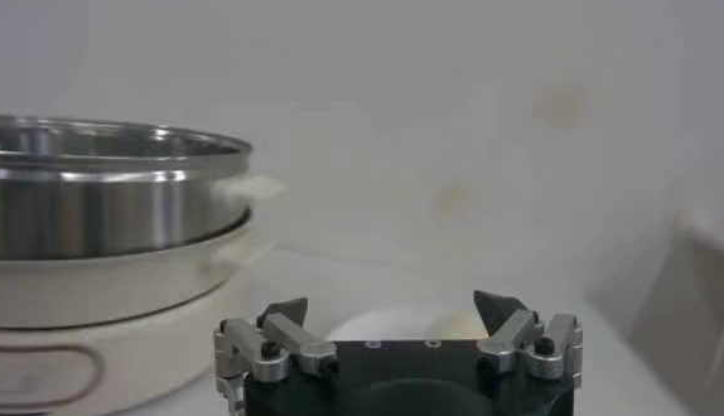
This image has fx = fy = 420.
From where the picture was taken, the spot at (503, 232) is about 71.1 cm away.
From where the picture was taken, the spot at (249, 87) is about 72.2 cm away.
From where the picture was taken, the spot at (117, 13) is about 73.4 cm away.
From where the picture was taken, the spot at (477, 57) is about 65.4 cm away.
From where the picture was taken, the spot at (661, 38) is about 62.6 cm away.
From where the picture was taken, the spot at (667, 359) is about 72.8 cm away.
